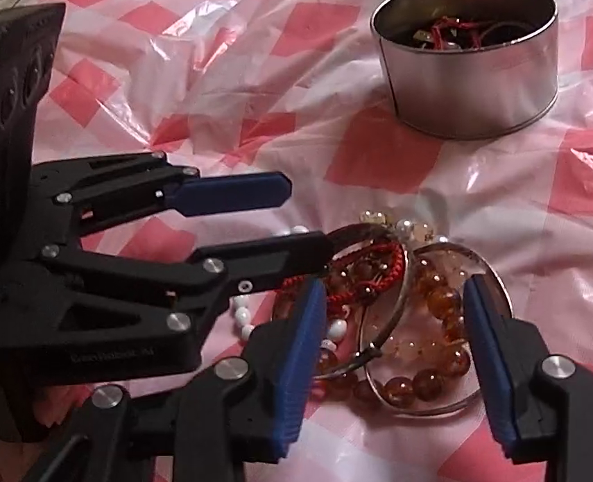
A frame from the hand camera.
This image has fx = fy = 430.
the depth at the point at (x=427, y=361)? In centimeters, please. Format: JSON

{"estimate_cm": 14.3}

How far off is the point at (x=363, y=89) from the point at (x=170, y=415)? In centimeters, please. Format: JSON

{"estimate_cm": 22.0}

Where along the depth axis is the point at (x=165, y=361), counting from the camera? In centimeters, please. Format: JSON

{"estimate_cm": 11.8}

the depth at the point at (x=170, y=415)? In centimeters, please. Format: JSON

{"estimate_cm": 7.7}

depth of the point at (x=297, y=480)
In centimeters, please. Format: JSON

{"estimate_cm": 13.2}

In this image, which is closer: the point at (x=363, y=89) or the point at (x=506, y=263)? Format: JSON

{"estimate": "point at (x=506, y=263)"}

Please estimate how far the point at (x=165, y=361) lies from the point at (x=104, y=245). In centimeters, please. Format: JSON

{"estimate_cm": 19.6}

